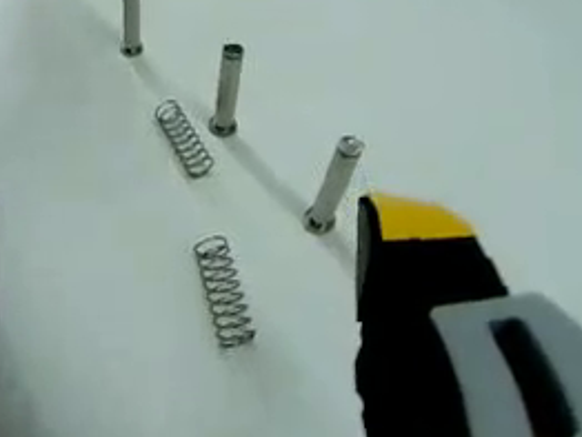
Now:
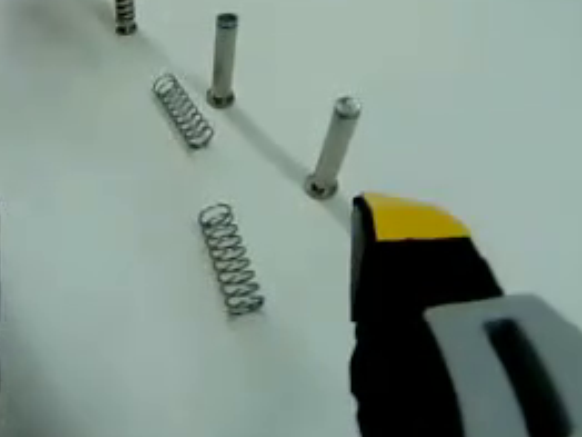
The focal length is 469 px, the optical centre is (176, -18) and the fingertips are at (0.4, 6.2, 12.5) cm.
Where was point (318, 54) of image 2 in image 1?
[323, 86]
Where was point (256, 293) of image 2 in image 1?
[248, 327]
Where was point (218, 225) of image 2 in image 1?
[214, 256]
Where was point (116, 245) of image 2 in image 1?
[112, 270]
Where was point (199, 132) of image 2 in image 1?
[200, 161]
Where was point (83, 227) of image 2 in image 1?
[79, 249]
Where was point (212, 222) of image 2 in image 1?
[208, 254]
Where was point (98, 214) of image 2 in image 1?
[95, 237]
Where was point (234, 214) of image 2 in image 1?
[230, 246]
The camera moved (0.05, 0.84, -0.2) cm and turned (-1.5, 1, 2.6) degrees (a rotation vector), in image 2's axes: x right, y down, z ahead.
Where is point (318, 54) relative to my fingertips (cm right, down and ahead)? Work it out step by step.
Match in image 1: (323, 86)
Lens distortion: too large to triangulate
Depth by eye ≈ 31.4 cm
Right of the camera ≈ 9.9 cm
Down from the camera ≈ 5.0 cm
Offset = (right, down, depth) − fingertips = (9.9, 5.0, 31.4) − (0.4, 6.2, 12.5) = (9.5, -1.2, 18.9) cm
Would the fingertips close on that exact spot? no
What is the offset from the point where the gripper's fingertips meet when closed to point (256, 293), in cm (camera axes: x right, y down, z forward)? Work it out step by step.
Match in image 1: (248, 327)
Lens distortion: too large to triangulate
Depth by eye ≈ 15.5 cm
Right of the camera ≈ 3.2 cm
Down from the camera ≈ 12.4 cm
Offset = (right, down, depth) − fingertips = (3.2, 12.4, 15.5) − (0.4, 6.2, 12.5) = (2.8, 6.2, 3.0) cm
Would the fingertips close on that exact spot? no
